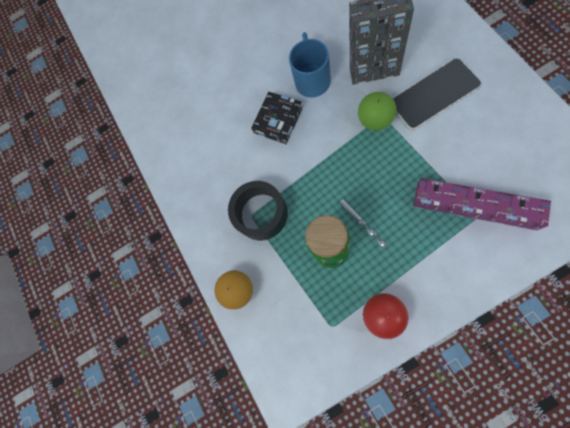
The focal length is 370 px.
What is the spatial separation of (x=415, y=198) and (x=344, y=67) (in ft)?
1.002

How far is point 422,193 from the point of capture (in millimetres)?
614

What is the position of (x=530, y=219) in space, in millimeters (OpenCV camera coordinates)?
(384, 9, 576)

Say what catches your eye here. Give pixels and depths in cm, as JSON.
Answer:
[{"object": "phone", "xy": [435, 94], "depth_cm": 68.3}, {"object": "mug", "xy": [310, 61], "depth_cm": 73.5}, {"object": "box", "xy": [378, 38], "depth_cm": 60.5}]

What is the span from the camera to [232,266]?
0.680 meters

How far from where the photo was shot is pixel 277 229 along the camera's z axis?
65.5cm

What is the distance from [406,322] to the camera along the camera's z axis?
0.561 m

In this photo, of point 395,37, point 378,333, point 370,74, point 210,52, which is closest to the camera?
point 378,333

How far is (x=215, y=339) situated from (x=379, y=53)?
1.334m

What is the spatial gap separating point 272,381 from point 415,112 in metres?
0.540

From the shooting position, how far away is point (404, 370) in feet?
4.704

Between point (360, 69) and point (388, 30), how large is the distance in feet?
0.316

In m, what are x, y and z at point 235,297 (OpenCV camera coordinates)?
(-0.082, 0.137, 0.607)

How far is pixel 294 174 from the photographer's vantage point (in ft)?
2.303

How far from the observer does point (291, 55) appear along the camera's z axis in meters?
0.680

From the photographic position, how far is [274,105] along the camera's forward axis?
0.715m

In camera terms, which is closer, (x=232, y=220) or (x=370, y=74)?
(x=232, y=220)
